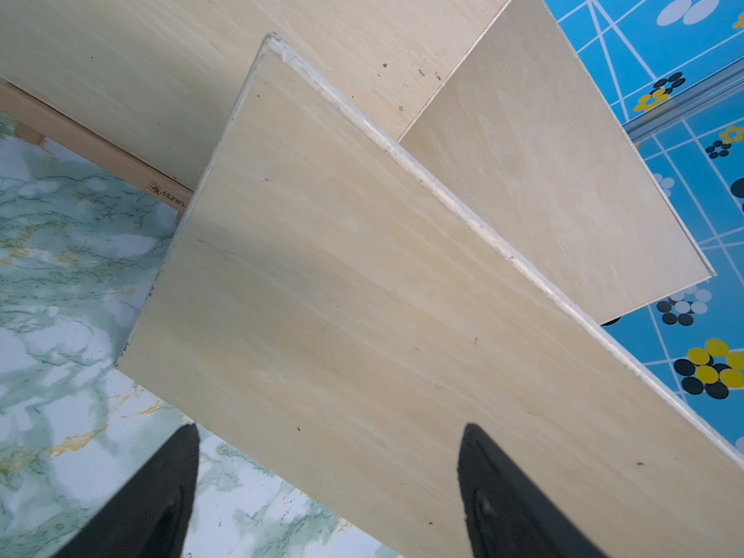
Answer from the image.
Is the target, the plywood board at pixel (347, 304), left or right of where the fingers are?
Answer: right
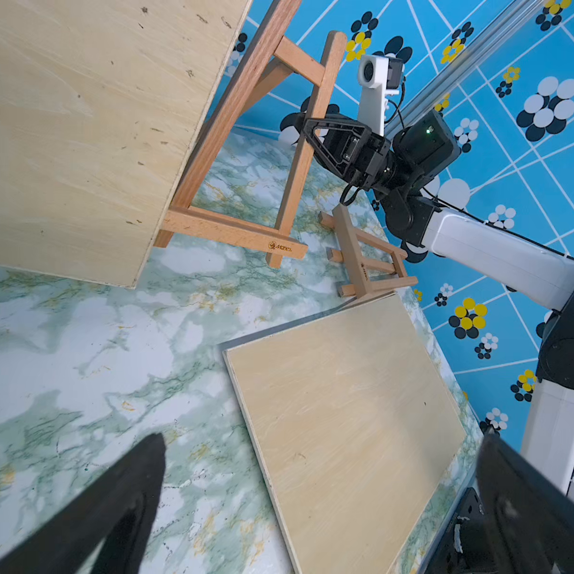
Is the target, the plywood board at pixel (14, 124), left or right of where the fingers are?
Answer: left
